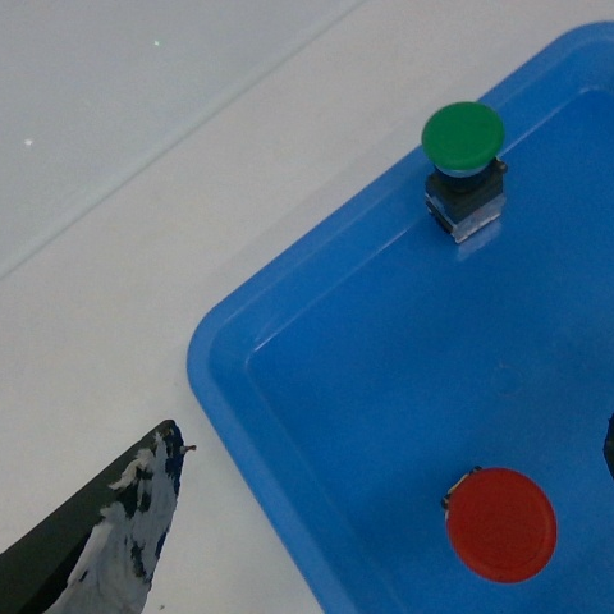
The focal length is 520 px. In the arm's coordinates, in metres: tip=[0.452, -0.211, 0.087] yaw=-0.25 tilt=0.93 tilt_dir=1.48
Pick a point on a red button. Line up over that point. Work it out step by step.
Red button: pixel (502, 525)
Spot straight below the gripper: (450, 488)
Offset right in the image ≈ 0.021 m
Offset up in the image ≈ -0.017 m
Image right, in the arm's axes = (cos(yaw), sin(yaw)) = (cos(-0.25), sin(-0.25)) = (0.969, -0.247)
Image up, in the arm's axes = (-sin(yaw), cos(yaw)) = (0.247, 0.969)
Move = offset right · image right + offset up · image up = 0.021 · (0.969, -0.247) + (-0.017) · (0.247, 0.969) = (0.016, -0.022) m
Goal = tip + move = (0.452, -0.211) + (0.016, -0.022) = (0.468, -0.233) m
Distance to move = √(0.016² + (-0.022)²) = 0.027 m
Lined up before moving (within 0.02 m)? 0.027 ≥ 0.02, so no
